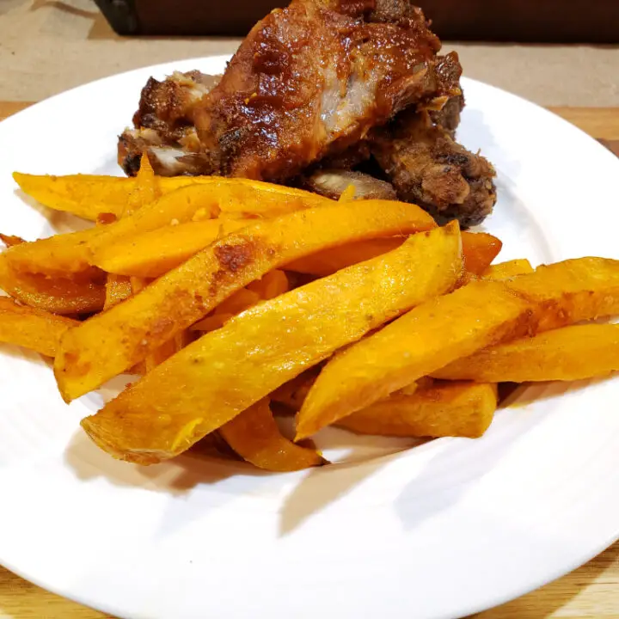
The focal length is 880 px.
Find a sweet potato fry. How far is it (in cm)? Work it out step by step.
Position in the image: (213, 286)
Edge pixels: (55, 369), (406, 204)
Apparent span = √((406 − 55)² + (369 − 204)²) = 388 px
Real span ≈ 9.8 cm
Distance from the camera = focal length × real span ÷ apparent span = 880 × 9.8 ÷ 388 = 22.2 cm
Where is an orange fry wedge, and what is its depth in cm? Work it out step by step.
Position in the image: (270, 348)
Edge pixels: (98, 444), (459, 238)
Apparent span = √((459 − 98)² + (444 − 238)²) = 416 px
Real span ≈ 10.3 cm
Distance from the camera = focal length × real span ÷ apparent span = 880 × 10.3 ÷ 416 = 21.8 cm
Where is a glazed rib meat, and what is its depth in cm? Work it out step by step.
Position in the image: (435, 169)
Edge pixels: (383, 128), (489, 212)
Apparent span = √((489 − 383)² + (212 − 128)²) = 135 px
Real span ≈ 4.8 cm
Distance from the camera = focal length × real span ÷ apparent span = 880 × 4.8 ÷ 135 = 31.3 cm
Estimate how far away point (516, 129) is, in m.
0.361
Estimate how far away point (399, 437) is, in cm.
25.4
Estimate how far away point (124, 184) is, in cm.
28.4
